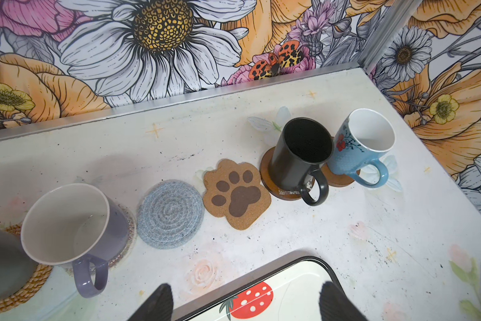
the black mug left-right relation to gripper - Right.
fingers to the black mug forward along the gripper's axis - 307 mm.
